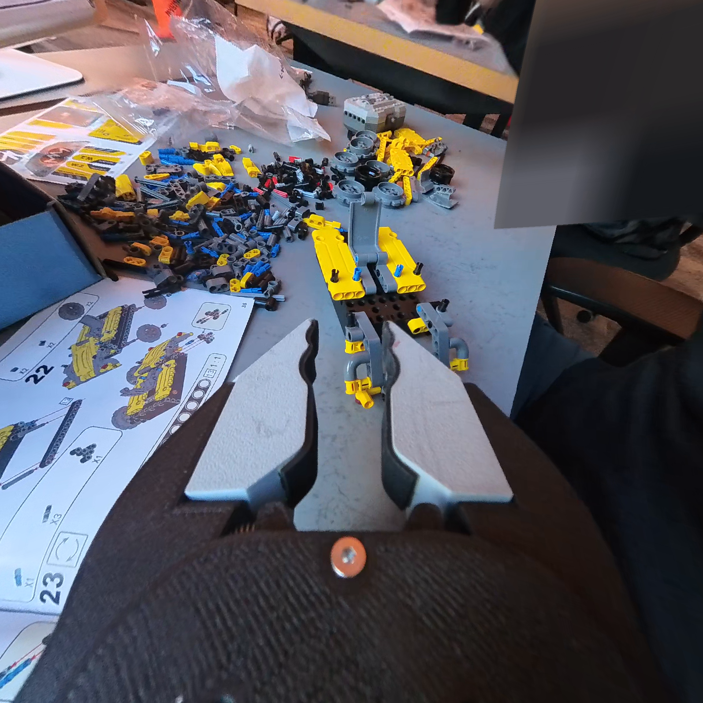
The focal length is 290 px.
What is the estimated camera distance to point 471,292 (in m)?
0.27

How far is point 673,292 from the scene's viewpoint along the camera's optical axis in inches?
14.96

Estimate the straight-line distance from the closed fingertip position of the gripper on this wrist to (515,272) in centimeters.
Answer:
23.7

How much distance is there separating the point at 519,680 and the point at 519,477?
0.116ft

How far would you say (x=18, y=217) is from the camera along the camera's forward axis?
21.2cm

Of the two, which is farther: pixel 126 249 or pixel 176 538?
pixel 126 249

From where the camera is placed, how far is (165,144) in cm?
33.7

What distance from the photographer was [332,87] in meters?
0.56

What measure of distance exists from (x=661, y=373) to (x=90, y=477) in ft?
1.21

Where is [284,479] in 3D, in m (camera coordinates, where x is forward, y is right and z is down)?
(0.068, -0.015, 0.029)

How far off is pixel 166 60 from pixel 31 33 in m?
0.12

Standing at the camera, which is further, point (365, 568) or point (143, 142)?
point (143, 142)

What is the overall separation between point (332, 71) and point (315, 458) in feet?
2.82

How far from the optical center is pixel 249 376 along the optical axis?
0.314 ft

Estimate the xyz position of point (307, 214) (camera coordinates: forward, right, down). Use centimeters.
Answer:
(29.8, -4.5, -13.8)

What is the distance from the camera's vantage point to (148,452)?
144 millimetres

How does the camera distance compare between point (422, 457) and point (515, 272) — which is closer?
point (422, 457)

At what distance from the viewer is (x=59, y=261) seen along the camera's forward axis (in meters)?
0.18

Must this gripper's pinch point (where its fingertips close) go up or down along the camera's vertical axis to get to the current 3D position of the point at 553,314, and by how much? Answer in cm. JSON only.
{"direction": "up", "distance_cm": 12.7}

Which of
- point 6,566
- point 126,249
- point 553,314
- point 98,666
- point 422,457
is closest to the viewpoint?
point 98,666

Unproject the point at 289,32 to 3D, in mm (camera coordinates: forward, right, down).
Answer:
(663, -139, -718)

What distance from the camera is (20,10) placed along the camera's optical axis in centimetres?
29.0

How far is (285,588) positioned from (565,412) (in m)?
0.31

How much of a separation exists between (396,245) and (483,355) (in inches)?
4.40

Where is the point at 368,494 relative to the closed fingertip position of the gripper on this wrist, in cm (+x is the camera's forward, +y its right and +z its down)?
(0.8, 0.9, 9.3)

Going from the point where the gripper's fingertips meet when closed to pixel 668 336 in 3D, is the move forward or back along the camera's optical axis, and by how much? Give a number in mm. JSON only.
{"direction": "forward", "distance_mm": 195}

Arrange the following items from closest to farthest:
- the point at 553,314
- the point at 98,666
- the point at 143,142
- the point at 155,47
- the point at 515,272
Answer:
the point at 98,666 < the point at 515,272 < the point at 143,142 < the point at 155,47 < the point at 553,314
